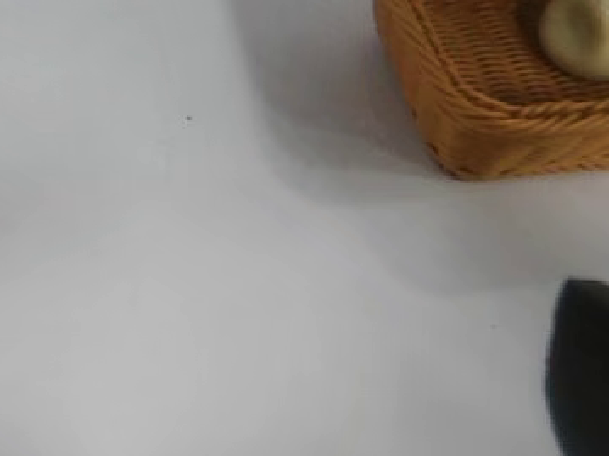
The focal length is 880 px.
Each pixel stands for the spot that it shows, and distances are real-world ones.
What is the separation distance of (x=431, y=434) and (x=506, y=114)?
148 millimetres

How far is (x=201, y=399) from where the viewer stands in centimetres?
39.5

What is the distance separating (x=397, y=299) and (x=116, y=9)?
0.812ft

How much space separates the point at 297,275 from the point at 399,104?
13.7 centimetres

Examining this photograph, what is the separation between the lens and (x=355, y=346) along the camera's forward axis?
0.423 m

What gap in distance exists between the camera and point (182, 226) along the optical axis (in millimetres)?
443

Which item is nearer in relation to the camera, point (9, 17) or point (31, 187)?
point (31, 187)

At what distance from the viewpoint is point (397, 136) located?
50.2 cm

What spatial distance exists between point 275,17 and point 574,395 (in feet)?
1.478

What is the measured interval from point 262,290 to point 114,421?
0.307 feet

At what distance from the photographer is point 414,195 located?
0.479m

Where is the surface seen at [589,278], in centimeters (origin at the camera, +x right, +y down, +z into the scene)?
(14.8, 2.6, 46.8)

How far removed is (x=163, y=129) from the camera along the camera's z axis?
0.477 metres

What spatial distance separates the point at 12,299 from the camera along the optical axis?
15.98 inches

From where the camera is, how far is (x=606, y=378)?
0.111 meters

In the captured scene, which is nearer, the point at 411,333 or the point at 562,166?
the point at 411,333

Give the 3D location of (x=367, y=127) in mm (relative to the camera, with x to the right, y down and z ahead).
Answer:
(36, -58, 502)

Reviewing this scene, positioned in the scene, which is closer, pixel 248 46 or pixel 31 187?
pixel 31 187

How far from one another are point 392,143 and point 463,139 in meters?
0.068

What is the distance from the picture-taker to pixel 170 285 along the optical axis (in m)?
0.424

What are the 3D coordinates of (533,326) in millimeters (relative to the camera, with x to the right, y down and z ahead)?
(113, 48, 447)
